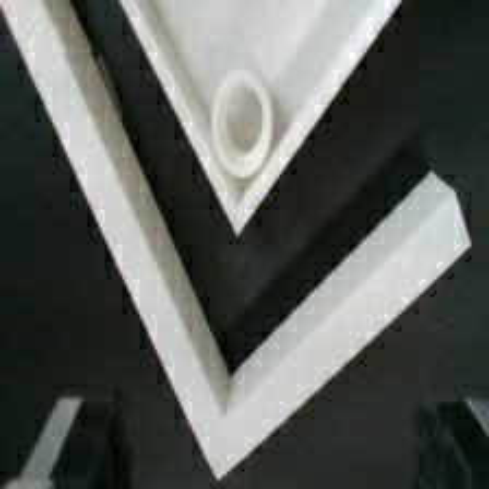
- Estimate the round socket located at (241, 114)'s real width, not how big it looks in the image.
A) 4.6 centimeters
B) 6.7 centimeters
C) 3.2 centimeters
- C) 3.2 centimeters
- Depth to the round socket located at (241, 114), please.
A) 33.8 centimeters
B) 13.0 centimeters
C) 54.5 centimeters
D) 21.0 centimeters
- D) 21.0 centimeters
